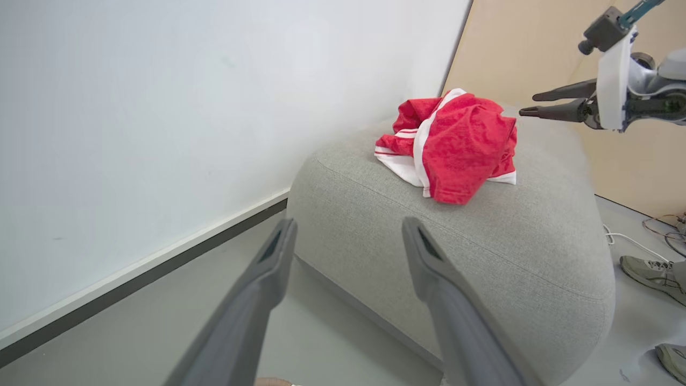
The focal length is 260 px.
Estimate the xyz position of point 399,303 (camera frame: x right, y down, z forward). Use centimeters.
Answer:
(9.8, 19.1, 44.4)

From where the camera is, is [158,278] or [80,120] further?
[158,278]

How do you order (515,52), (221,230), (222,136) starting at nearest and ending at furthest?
(222,136), (221,230), (515,52)

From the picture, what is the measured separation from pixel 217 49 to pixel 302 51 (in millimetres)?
226

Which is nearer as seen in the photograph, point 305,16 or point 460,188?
point 460,188

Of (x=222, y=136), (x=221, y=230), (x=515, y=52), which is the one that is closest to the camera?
(x=222, y=136)

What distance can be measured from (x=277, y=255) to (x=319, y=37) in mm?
735

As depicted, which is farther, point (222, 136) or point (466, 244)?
point (222, 136)

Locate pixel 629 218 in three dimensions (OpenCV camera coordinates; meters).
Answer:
(1.335, 0.118, 1.146)

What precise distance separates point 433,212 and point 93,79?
1.782ft

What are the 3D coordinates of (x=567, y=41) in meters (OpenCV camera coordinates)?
(1.010, -0.682, 1.147)

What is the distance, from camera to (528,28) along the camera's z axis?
3.979 ft

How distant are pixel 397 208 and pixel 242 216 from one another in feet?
1.588

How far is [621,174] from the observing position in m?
1.193

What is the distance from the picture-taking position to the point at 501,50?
4.287 feet

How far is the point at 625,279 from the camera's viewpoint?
813 millimetres

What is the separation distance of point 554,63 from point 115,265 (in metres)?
1.775

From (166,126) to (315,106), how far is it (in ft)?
1.370

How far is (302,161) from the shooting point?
85.9cm

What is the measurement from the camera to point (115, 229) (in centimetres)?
48.2

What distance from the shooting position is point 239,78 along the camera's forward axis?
561 mm

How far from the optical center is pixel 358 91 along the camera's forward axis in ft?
3.066

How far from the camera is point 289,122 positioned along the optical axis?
0.734 meters
